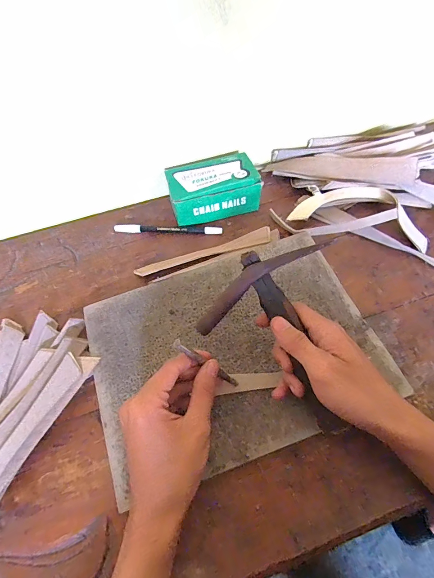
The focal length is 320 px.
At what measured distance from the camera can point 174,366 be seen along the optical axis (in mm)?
270

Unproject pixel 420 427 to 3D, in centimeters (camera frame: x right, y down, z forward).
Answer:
(15.4, 10.5, 24.1)

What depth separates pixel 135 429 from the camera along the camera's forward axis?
242 mm

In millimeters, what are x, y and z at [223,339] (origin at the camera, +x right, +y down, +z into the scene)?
(7, 55, 350)

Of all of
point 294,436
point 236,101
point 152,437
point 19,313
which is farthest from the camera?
point 236,101

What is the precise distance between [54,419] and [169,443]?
149 millimetres

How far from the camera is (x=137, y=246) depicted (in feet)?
1.419

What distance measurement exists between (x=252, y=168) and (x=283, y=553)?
416mm

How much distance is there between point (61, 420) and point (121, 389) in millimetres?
69

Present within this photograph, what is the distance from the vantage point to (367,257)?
0.413m

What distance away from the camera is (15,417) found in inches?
12.12

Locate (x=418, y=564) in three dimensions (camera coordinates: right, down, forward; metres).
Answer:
(0.359, 0.491, 0.569)

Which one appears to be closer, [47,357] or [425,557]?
[47,357]

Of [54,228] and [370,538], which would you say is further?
[370,538]

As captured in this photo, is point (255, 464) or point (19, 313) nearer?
point (255, 464)

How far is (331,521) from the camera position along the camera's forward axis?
0.920 feet

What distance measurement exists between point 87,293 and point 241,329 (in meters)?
0.200

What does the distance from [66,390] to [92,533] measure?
0.127 metres

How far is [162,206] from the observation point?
47.9 cm

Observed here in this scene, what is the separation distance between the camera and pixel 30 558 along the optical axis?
0.898 feet

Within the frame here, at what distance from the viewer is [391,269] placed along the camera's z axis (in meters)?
0.405

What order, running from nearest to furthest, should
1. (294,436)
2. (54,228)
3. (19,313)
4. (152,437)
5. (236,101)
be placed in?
(152,437)
(294,436)
(19,313)
(54,228)
(236,101)

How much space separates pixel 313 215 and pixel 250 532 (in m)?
0.370
